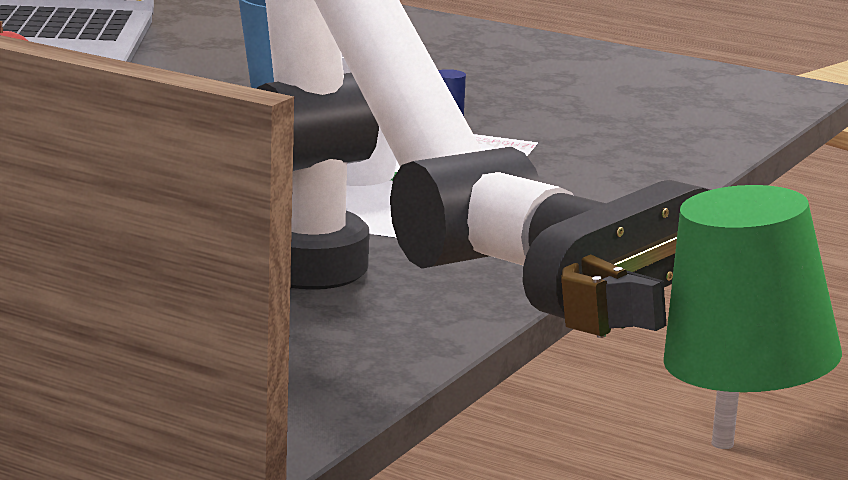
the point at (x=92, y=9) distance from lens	2.03 meters
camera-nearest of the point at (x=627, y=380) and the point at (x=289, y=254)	the point at (x=289, y=254)
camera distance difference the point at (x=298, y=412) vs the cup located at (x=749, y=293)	0.23 meters
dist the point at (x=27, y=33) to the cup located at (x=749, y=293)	1.10 meters
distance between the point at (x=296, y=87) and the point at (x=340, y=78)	0.03 meters
